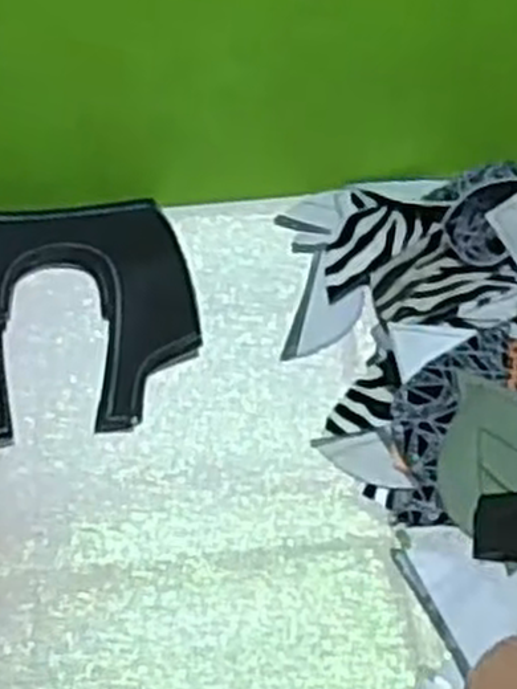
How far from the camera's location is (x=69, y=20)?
2.240 feet

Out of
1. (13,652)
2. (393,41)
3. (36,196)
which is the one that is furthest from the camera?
(36,196)

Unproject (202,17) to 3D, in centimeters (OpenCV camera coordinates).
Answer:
(-3.6, -21.1, 68.2)

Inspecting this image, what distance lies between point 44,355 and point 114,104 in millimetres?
178

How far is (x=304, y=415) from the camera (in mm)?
695

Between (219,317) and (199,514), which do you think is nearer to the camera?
(199,514)

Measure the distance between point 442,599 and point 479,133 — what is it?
1.111 feet

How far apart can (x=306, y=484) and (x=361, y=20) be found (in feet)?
0.979

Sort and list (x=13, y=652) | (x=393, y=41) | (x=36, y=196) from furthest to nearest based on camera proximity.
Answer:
(x=36, y=196) > (x=393, y=41) > (x=13, y=652)

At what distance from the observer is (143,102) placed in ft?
2.381

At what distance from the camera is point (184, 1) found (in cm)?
67.5

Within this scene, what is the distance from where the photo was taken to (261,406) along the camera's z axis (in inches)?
27.60

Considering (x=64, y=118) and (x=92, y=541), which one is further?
(x=64, y=118)

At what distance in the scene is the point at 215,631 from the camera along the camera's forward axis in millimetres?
620

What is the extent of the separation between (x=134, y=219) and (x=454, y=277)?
236 millimetres

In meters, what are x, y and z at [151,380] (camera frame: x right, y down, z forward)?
(-0.070, 0.024, 0.710)

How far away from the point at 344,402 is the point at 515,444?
116 mm

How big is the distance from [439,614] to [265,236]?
0.985 ft

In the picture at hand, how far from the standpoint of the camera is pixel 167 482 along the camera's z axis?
67.3cm

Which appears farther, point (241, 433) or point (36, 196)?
point (36, 196)

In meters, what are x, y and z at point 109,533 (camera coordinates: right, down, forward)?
(-0.090, 0.115, 0.656)

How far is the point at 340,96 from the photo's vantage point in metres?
0.713

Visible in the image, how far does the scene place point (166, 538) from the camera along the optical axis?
0.653 meters
